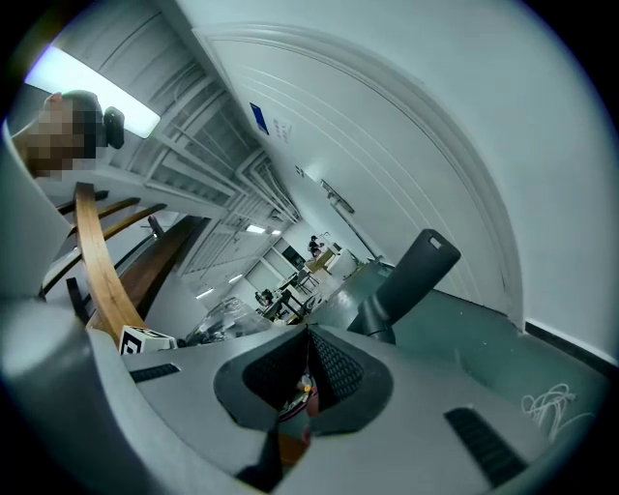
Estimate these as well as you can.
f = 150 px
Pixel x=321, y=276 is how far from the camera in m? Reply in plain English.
4.5 m or so.
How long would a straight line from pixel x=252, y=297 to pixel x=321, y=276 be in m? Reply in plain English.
The distance is about 2.5 m.
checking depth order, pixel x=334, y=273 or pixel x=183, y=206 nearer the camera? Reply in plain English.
Looks like pixel x=183, y=206.
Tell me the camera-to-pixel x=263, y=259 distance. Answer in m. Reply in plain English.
Somewhere near 4.6 m.
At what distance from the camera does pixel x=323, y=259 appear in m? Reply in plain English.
It's 4.1 m away.
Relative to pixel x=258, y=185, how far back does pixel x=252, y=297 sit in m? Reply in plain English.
Pixel x=252, y=297 sits 2.2 m further back.
